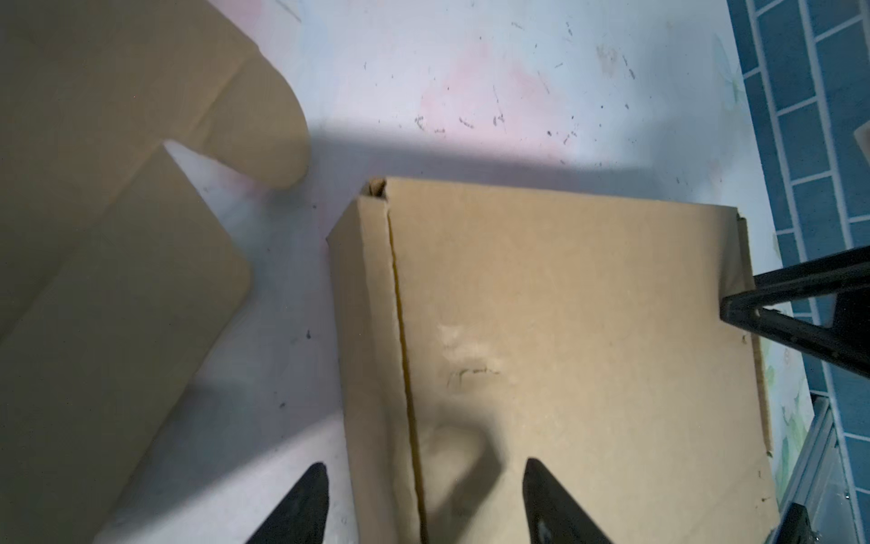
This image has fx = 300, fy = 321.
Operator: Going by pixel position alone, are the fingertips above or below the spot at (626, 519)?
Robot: above
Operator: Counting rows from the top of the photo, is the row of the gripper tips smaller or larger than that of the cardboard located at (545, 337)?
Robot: larger
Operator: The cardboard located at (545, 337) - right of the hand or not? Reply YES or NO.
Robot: YES
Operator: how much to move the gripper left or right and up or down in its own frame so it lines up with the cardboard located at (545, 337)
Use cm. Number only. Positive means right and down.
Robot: 4.9, -2.2
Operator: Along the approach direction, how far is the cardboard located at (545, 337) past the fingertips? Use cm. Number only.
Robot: 3.7
